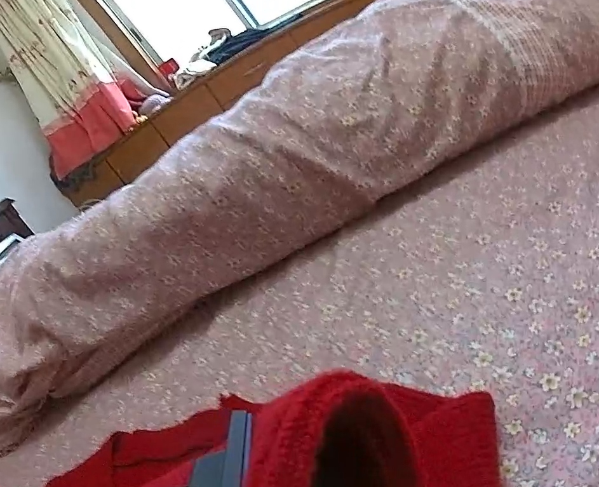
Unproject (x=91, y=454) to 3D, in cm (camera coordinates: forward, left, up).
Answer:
(29.8, 20.3, -20.0)

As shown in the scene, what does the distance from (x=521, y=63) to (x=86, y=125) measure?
2386 millimetres

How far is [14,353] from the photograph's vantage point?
1.341 feet

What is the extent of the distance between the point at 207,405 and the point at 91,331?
186 millimetres

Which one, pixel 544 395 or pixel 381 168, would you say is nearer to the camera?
pixel 544 395

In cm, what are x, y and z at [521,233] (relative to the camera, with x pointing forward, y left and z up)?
(26.1, -16.7, 1.6)

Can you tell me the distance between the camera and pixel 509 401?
16.9 centimetres

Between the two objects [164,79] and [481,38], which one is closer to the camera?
[481,38]

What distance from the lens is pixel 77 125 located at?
2098mm

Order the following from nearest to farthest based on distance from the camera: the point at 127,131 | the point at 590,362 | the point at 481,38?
the point at 590,362 → the point at 481,38 → the point at 127,131

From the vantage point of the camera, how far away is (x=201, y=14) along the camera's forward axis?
217.4 centimetres

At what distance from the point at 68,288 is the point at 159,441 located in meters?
0.225

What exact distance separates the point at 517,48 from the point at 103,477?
60.5 cm

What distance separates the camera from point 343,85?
385mm

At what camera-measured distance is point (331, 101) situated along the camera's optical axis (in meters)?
0.377

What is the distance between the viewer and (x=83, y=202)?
7.273 feet

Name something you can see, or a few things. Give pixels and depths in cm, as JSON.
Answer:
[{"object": "sweater", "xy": [453, 449], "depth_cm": 14.2}, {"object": "quilt", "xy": [307, 143], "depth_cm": 36.8}]

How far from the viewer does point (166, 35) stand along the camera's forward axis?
2240 millimetres
